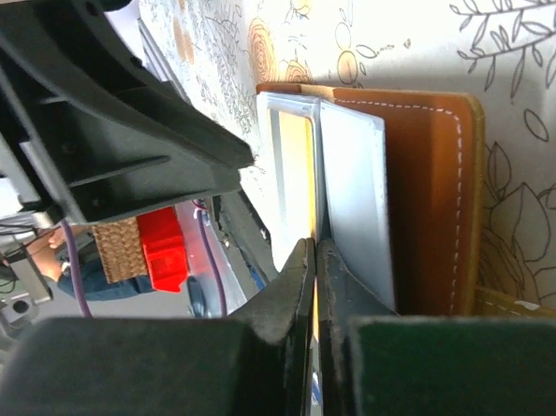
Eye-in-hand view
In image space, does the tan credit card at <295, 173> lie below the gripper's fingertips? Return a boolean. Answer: False.
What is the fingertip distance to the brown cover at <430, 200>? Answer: Approximately 6.2 centimeters.
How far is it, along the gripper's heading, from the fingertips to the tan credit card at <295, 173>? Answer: Something like 2.0 centimeters.
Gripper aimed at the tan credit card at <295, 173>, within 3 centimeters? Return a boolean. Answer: True
